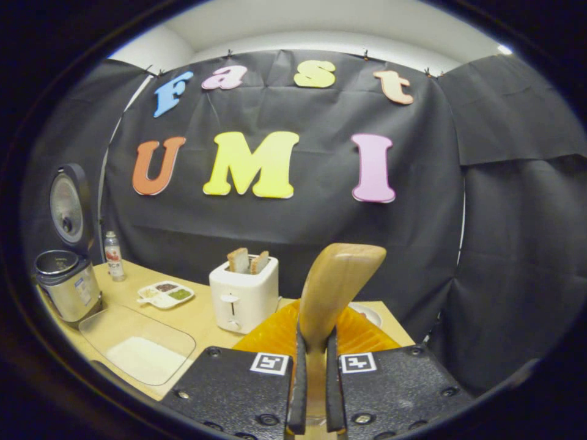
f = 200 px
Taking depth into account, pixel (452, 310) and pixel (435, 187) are 658 millimeters apart.
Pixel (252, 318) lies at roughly 384 millimeters from the camera.
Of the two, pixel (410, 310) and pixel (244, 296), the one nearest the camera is pixel (244, 296).
